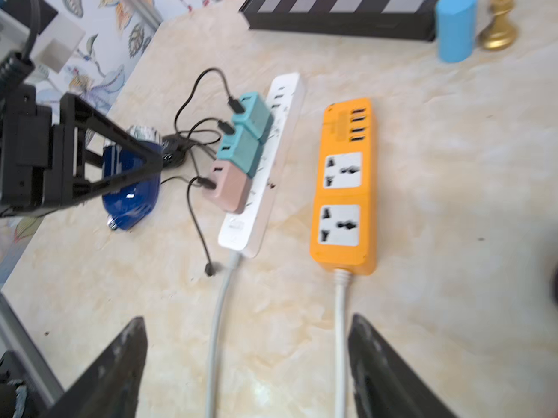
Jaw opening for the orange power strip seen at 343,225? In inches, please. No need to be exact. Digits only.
2

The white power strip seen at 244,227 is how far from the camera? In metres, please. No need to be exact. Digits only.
0.31

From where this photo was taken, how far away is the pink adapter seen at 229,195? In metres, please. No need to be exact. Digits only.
0.29

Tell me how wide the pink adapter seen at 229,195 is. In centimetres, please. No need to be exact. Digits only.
4

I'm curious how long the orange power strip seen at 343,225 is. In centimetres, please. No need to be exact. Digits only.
16

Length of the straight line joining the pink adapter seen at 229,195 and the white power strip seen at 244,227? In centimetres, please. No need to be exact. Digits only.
4

